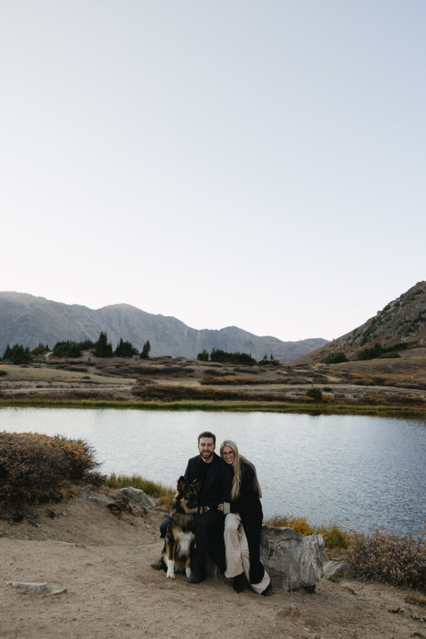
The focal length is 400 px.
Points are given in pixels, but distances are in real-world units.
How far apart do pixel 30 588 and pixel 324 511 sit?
42.8ft

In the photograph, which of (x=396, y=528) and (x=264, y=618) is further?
(x=396, y=528)

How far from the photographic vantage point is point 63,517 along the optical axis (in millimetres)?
11281

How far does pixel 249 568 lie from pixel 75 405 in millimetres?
45697

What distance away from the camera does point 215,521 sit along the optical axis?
744 cm

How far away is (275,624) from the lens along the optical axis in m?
6.12

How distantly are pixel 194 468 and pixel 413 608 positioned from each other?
5251 millimetres

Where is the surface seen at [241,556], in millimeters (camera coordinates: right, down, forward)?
(537, 4439, 7477)

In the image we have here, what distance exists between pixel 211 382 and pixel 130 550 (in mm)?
63975

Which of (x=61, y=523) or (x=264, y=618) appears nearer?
(x=264, y=618)

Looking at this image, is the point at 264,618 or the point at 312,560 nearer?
the point at 264,618

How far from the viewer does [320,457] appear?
26156 millimetres

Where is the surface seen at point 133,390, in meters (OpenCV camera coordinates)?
(-11.78, 10.62, 59.44)

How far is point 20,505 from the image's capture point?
10703 mm

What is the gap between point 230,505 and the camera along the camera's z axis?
7434 mm

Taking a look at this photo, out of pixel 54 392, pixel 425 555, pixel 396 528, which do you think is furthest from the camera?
pixel 54 392

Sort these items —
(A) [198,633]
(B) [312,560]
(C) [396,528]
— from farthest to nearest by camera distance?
(C) [396,528], (B) [312,560], (A) [198,633]

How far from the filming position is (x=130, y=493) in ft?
48.5

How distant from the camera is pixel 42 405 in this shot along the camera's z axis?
1905 inches

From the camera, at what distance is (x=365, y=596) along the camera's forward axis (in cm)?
850

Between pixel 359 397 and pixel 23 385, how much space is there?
50506 mm

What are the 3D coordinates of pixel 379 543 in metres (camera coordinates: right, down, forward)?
(4.19, 5.64, 10.06)

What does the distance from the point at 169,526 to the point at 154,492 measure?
10.5m
